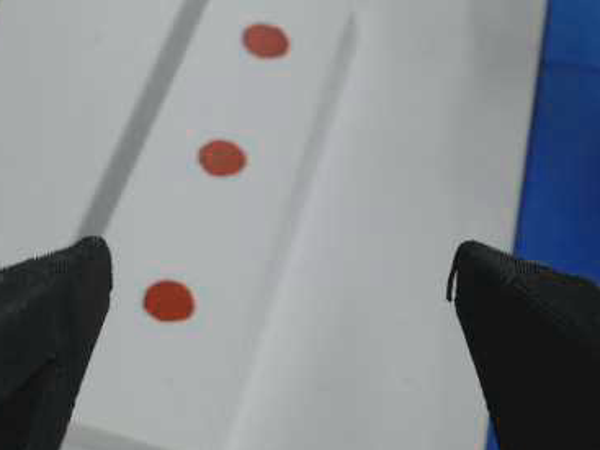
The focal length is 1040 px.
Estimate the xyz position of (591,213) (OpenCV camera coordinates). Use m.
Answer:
(0.110, -0.004, 0.397)

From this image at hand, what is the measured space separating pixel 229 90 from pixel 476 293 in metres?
0.237

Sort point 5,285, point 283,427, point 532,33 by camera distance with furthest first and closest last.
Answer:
point 532,33
point 283,427
point 5,285

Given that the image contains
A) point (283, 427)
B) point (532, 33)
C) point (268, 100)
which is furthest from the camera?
point (532, 33)

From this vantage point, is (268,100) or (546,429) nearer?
(546,429)

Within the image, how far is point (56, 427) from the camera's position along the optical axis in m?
0.142

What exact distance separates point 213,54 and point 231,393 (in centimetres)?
13.5

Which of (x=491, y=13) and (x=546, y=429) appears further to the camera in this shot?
(x=491, y=13)

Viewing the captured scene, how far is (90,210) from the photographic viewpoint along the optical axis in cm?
36.2

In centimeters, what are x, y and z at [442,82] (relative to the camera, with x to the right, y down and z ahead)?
(5.7, -5.7, 42.0)

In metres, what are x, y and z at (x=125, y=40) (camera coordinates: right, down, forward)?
(-0.069, -0.073, 0.410)

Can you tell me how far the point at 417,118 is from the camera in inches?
16.00

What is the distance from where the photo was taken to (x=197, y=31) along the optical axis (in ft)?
1.287

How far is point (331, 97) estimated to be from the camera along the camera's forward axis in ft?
1.314

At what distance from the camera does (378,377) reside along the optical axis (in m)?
0.340

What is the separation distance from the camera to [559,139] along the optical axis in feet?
1.365

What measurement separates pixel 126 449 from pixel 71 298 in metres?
0.170

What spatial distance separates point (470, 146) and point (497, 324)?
26.4 cm

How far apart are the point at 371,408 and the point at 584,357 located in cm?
22.7

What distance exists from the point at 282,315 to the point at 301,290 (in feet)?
0.040

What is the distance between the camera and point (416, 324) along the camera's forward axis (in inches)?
13.90

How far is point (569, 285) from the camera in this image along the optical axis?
0.134 m

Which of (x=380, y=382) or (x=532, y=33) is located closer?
(x=380, y=382)
